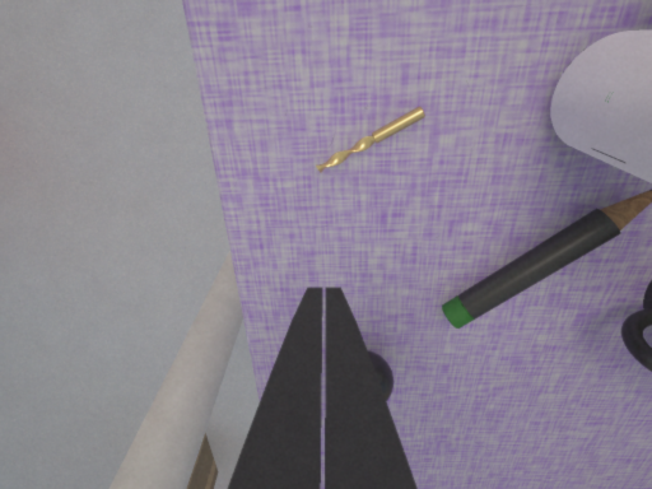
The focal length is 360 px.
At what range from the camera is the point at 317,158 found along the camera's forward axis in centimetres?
19.6

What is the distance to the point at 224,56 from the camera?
6.80 inches

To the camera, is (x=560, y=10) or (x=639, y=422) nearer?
(x=560, y=10)

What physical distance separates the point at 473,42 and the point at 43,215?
140.5cm

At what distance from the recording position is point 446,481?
13.78 inches

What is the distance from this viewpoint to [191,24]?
16.7 cm

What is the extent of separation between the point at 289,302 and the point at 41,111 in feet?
3.805

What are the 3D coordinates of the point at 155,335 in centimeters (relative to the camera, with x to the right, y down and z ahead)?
(-66.9, 35.8, 141.9)

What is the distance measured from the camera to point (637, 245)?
0.713ft

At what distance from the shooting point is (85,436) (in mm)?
1763

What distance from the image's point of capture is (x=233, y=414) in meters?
1.650

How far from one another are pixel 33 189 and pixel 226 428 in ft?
4.168

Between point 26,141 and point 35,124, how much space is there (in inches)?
2.72

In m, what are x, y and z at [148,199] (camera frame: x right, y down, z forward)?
(-0.558, -0.142, 1.132)

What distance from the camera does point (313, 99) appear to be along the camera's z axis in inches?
7.14

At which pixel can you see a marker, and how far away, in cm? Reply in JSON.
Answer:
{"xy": [544, 260], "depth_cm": 20.6}

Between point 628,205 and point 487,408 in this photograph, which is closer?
point 628,205

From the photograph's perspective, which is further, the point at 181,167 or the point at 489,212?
the point at 181,167
